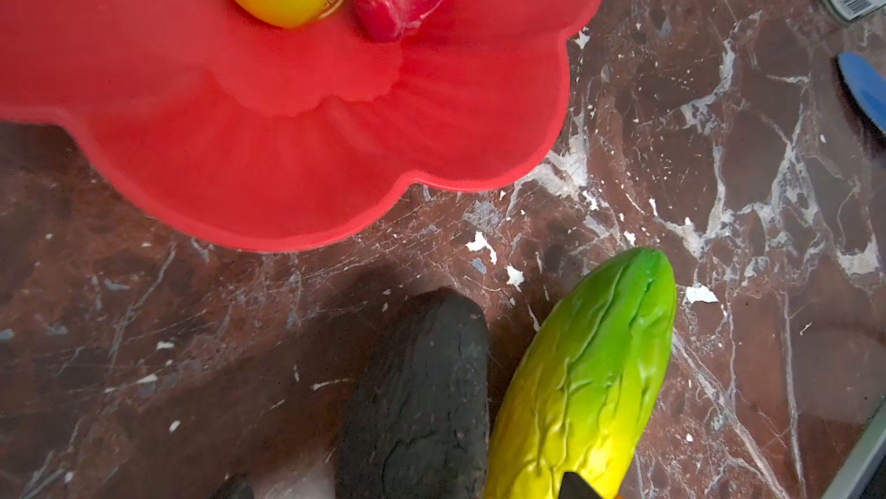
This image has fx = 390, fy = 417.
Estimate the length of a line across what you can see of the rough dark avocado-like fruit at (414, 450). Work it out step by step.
Actual size ~ 4.7 cm
Edge pixels: (340, 444), (486, 457)
Size in pixels = sqrt((486 - 340)**2 + (457 - 444)**2) = 147 px
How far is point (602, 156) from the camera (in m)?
0.221
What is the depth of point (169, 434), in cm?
13.3
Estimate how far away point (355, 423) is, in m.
0.124
